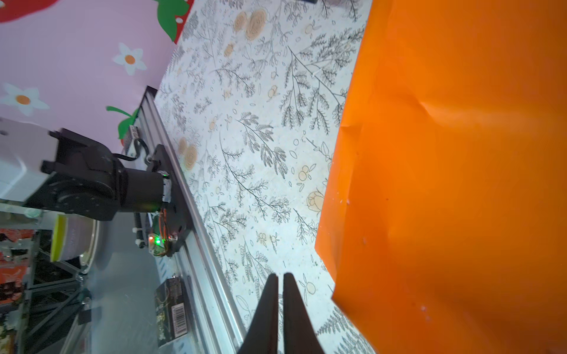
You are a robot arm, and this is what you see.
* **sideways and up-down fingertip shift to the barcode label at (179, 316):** Left: 12.1 centimetres, down: 16.8 centimetres.
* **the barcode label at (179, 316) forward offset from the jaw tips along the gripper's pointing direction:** 8.2 centimetres.
